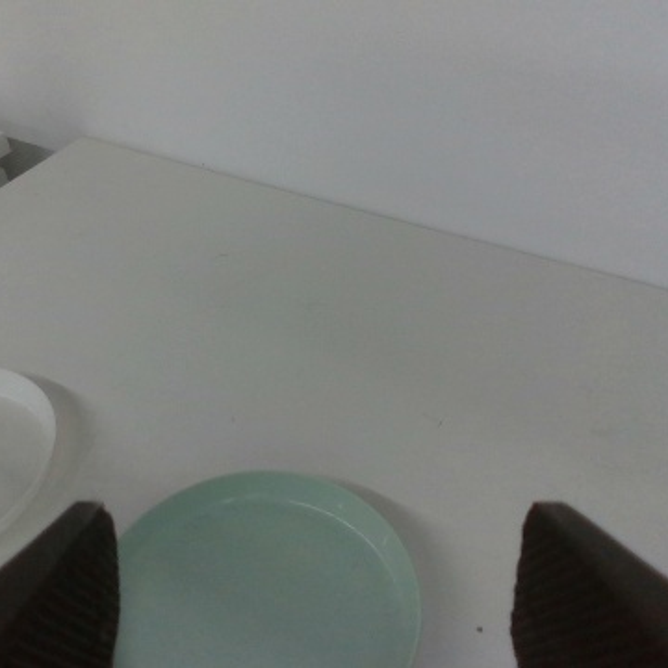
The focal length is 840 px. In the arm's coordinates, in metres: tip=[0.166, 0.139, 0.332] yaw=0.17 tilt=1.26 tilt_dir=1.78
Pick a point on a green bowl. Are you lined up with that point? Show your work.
Green bowl: at (266, 566)
Spot straight below the gripper: below the image
Offset right in the image ≈ -0.050 m
Offset up in the image ≈ 0.234 m
Image right, in the arm's axes = (cos(yaw), sin(yaw)) = (cos(0.17), sin(0.17)) = (0.986, 0.169)
Image up, in the arm's axes = (-sin(yaw), cos(yaw)) = (-0.169, 0.986)
Move = offset right * image right + offset up * image up = -0.050 * (0.986, 0.169) + 0.234 * (-0.169, 0.986) = (-0.089, 0.222) m
Goal = tip + move = (0.166, 0.139) + (-0.089, 0.222) = (0.077, 0.361) m
Distance to move = sqrt((-0.089)^2 + 0.222^2) = 0.239 m
Lined up (within 0.02 m)? 0.239 >= 0.02, so no
